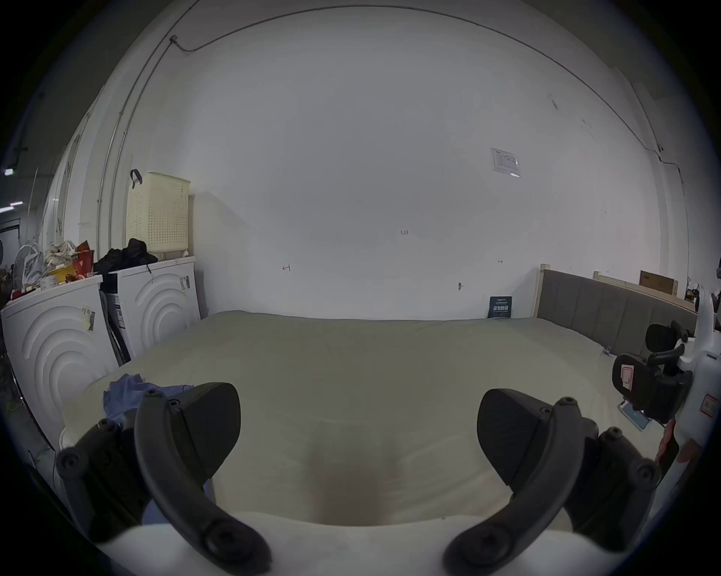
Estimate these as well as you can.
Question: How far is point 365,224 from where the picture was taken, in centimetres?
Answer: Estimated at 108.2 centimetres.

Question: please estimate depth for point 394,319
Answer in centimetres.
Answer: The depth is 117.9 centimetres.

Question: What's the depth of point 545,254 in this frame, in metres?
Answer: 1.075 metres, roughly.

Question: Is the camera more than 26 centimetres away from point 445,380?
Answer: yes

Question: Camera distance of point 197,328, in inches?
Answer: Point 197,328 sits about 33.7 inches away.

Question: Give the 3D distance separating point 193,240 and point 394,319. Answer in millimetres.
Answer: Just about 1404 millimetres.

